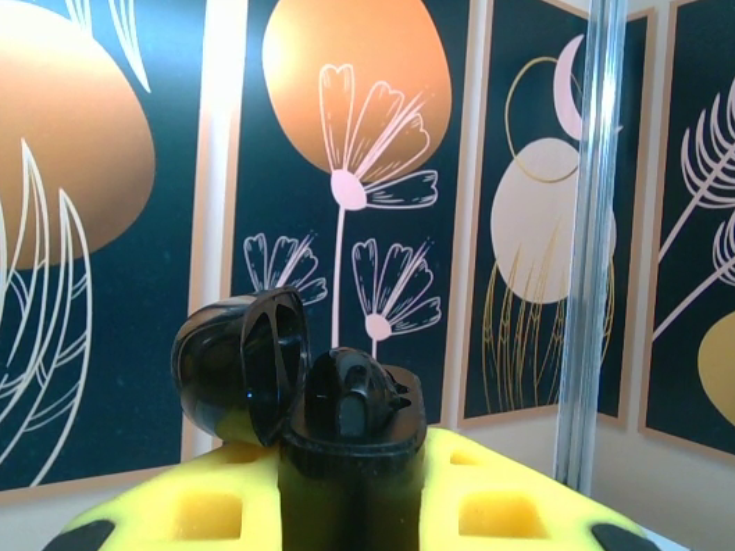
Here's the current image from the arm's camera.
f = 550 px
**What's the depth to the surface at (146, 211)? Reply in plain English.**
The depth of the surface at (146, 211) is 516 mm.

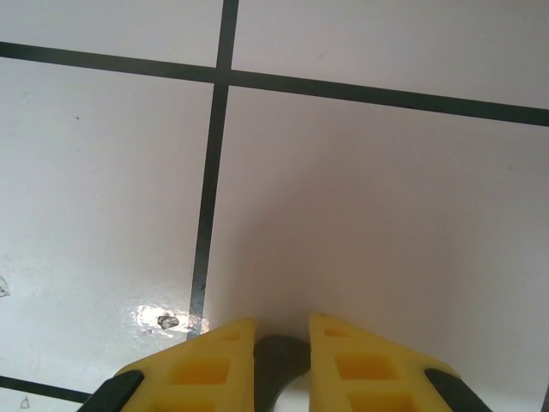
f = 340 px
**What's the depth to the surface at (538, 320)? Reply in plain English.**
The depth of the surface at (538, 320) is 88 mm.

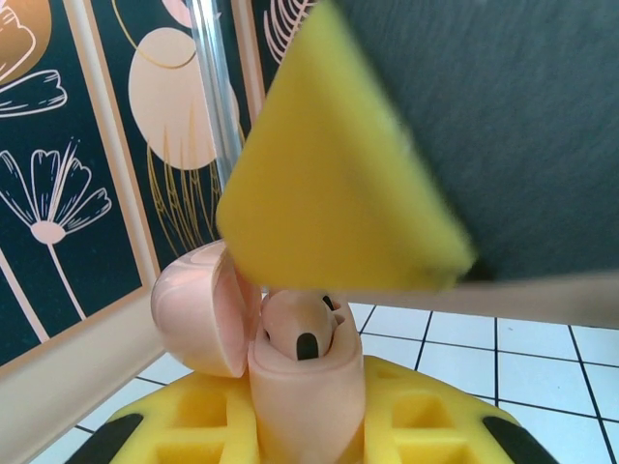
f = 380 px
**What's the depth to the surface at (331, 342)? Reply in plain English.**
The depth of the surface at (331, 342) is 67 mm.

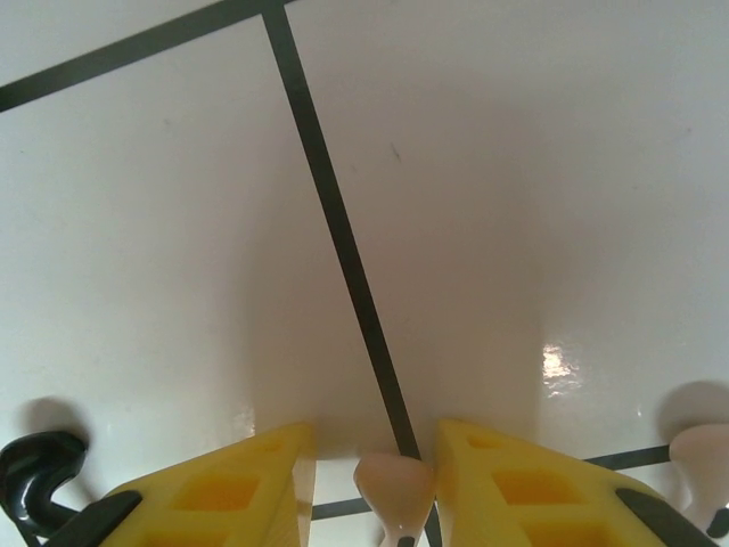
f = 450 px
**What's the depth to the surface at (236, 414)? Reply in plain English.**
The depth of the surface at (236, 414) is 96 mm.

